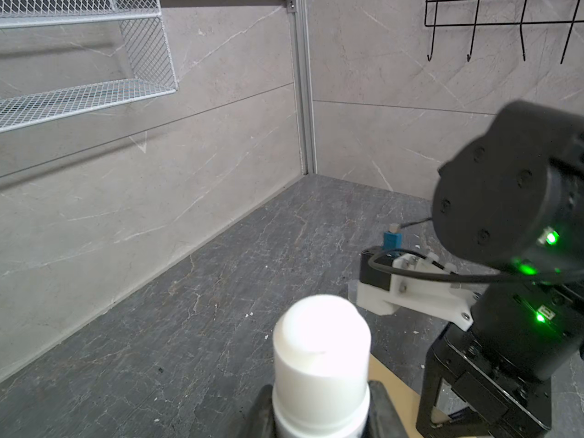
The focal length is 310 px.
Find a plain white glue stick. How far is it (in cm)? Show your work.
Position in the image: (321, 331)
Edges: (273, 406), (368, 407)
Size in pixels = √((368 - 273)² + (407 - 406)²) = 95 px
Physical size ≈ 2.3 cm
Distance from the camera = focal length · physical size / size in pixels = 310 · 2.3 / 95 = 7.5 cm
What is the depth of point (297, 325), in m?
0.069
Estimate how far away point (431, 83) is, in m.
0.671
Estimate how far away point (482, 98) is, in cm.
63.1
